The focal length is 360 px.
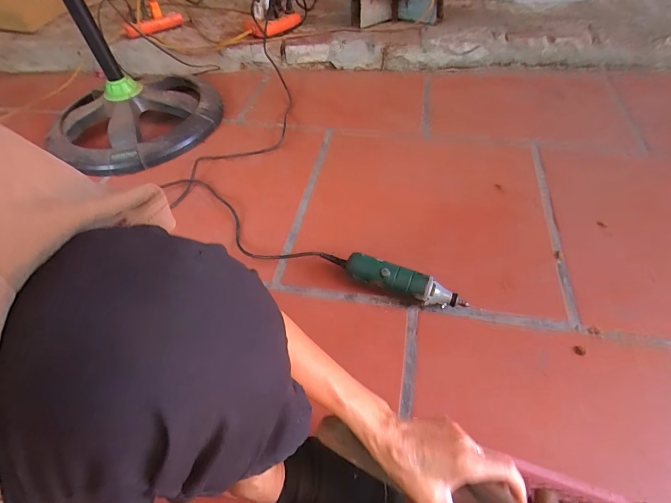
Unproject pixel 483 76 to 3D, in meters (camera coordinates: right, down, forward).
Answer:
(0.451, -0.535, 1.100)

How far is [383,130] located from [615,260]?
63.0 cm

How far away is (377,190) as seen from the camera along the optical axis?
0.81 metres

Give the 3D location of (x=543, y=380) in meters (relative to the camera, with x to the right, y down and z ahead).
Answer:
(0.322, 0.200, 0.558)

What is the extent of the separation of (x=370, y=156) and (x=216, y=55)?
28.77 inches

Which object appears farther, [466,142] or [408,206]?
[466,142]

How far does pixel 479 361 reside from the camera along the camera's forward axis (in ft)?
1.91

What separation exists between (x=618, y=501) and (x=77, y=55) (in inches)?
70.85

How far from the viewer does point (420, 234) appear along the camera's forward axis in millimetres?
734

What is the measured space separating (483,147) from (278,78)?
27.11 inches

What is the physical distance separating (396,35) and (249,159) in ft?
2.07

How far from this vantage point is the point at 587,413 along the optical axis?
0.53 m

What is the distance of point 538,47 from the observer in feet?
3.45

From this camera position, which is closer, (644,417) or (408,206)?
(644,417)

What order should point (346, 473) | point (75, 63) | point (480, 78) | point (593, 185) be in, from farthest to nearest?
point (75, 63) > point (480, 78) > point (593, 185) > point (346, 473)

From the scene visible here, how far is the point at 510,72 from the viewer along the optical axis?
3.586 feet

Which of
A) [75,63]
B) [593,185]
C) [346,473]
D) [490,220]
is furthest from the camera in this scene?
[75,63]

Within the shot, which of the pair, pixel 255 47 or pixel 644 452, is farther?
pixel 255 47

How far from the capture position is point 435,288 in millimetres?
600

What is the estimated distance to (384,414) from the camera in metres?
0.36

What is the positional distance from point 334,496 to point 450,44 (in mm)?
1162

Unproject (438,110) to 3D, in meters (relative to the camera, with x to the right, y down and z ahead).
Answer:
(0.281, -0.385, 0.983)

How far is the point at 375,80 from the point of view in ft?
3.86
